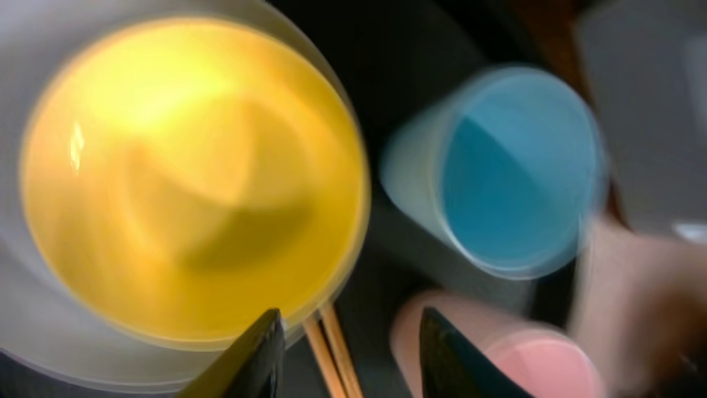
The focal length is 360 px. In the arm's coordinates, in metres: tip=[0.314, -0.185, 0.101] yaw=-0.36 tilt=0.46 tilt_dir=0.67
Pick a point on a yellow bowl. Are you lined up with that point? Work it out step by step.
Yellow bowl: at (194, 173)
Going straight down, the gripper lands at: (317, 270)
Offset right in the image ≈ -0.054 m
Offset up in the image ≈ 0.041 m
Image right, in the arm's axes = (cos(yaw), sin(yaw)) = (cos(-0.36), sin(-0.36)) = (0.936, -0.352)
Image up, in the arm's axes = (-sin(yaw), cos(yaw)) = (0.352, 0.936)
Move = offset right × image right + offset up × image up = -0.054 × (0.936, -0.352) + 0.041 × (0.352, 0.936) = (-0.036, 0.057) m
Target = tip + move = (0.314, -0.185) + (-0.036, 0.057) = (0.278, -0.128) m
Length of the move = √((-0.036)² + 0.057²) = 0.067 m
Lined up (within 0.02 m)? 0.067 ≥ 0.02, so no
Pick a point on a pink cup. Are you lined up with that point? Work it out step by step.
Pink cup: at (534, 354)
Going straight down, the gripper lands at: (317, 270)
Offset right in the image ≈ 0.084 m
Offset up in the image ≈ -0.031 m
Image right, in the arm's axes = (cos(yaw), sin(yaw)) = (cos(-0.36), sin(-0.36)) = (0.936, -0.352)
Image up, in the arm's axes = (-sin(yaw), cos(yaw)) = (0.352, 0.936)
Move = offset right × image right + offset up × image up = 0.084 × (0.936, -0.352) + (-0.031) × (0.352, 0.936) = (0.068, -0.059) m
Target = tip + move = (0.314, -0.185) + (0.068, -0.059) = (0.382, -0.244) m
Length of the move = √(0.068² + (-0.059)²) = 0.090 m
Lined up (within 0.02 m)? 0.090 ≥ 0.02, so no
